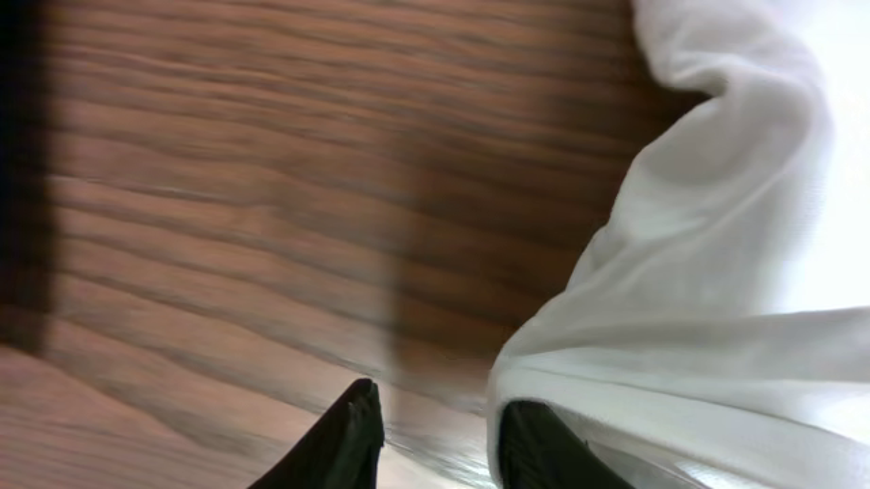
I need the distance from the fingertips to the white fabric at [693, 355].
6.6 cm.
